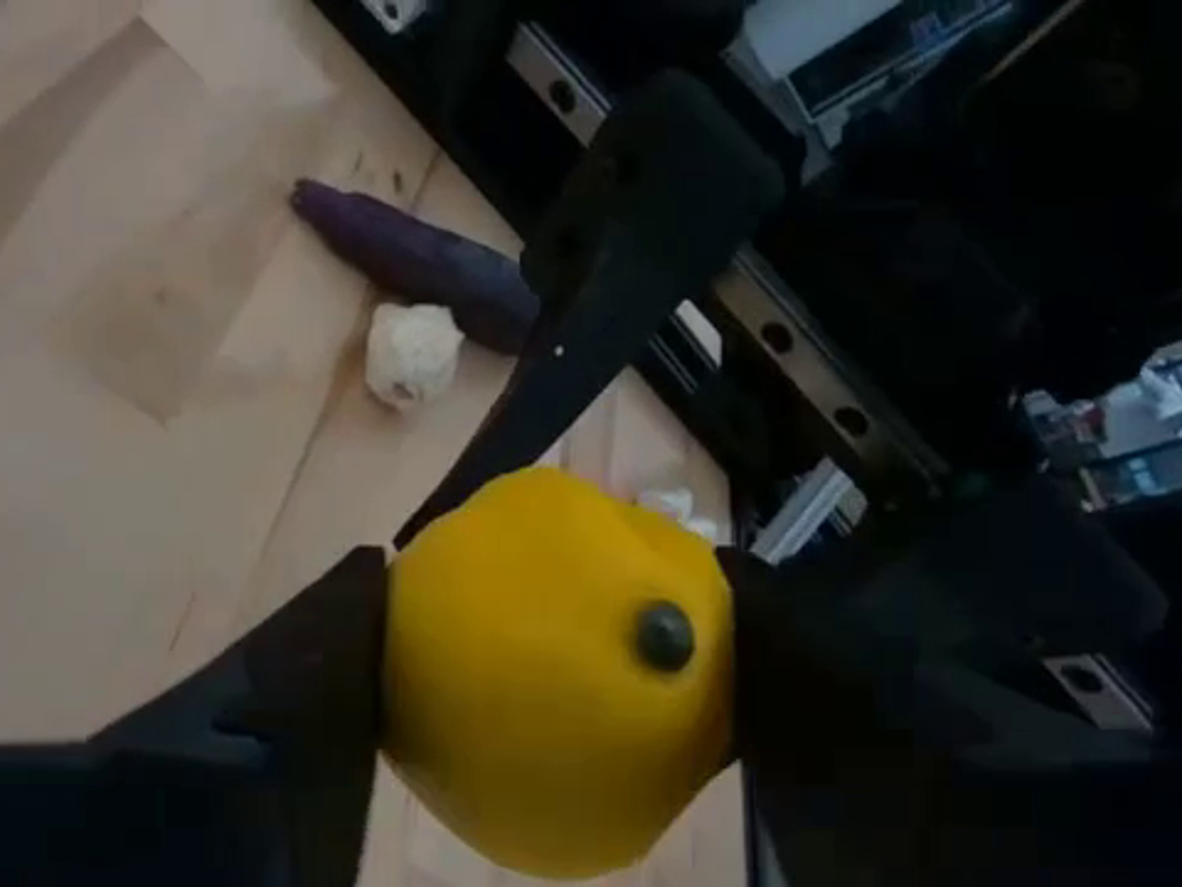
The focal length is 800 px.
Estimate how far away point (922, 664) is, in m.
0.07
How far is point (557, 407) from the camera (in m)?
0.12
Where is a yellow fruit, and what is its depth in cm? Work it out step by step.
Location: (555, 740)
Edges: (385, 672), (730, 672)
Apparent span = 730 − 385 = 345 px
Physical span ≈ 3.9 cm
Depth = focal length × physical span ÷ apparent span = 800 × 3.9 ÷ 345 = 9.0 cm
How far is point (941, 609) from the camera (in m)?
0.12
